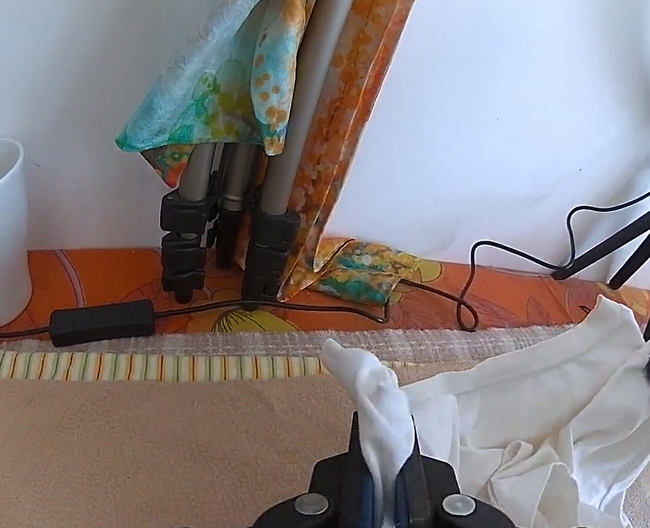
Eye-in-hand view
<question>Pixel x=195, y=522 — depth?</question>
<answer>0.153 m</answer>
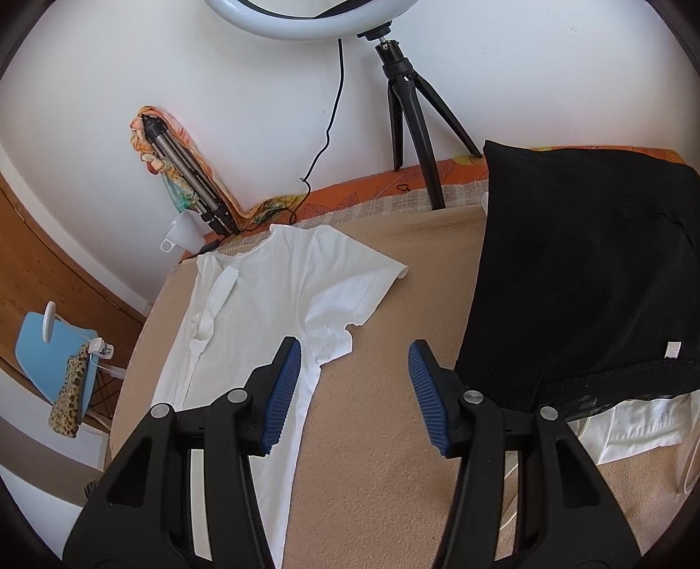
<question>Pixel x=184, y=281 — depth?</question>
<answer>0.512 m</answer>
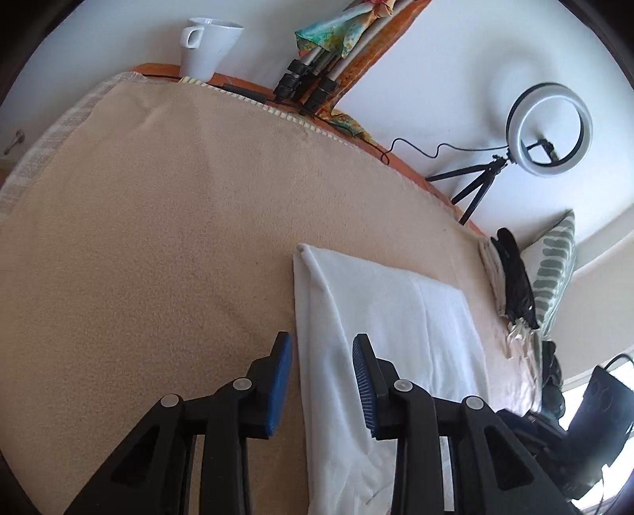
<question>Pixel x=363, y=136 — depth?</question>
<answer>0.384 m</answer>
